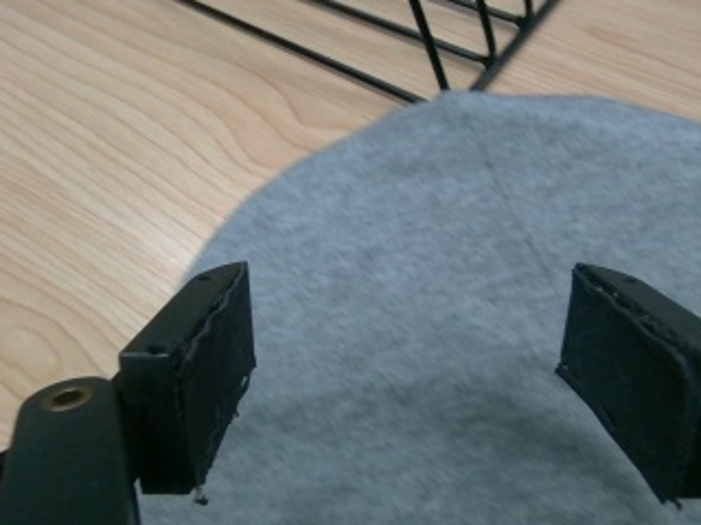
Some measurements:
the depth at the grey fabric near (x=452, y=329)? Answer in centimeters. 13.7
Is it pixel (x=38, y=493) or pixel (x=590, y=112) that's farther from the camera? pixel (x=590, y=112)
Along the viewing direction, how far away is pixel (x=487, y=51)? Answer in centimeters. 19.5
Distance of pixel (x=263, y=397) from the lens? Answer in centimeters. 12.8
